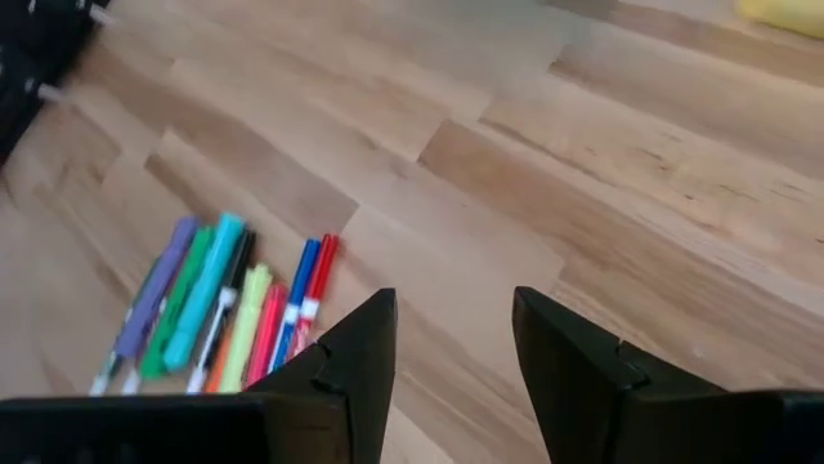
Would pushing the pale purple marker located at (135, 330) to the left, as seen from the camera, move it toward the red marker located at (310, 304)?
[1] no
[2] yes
1
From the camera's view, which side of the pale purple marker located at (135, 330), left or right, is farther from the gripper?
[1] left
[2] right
1
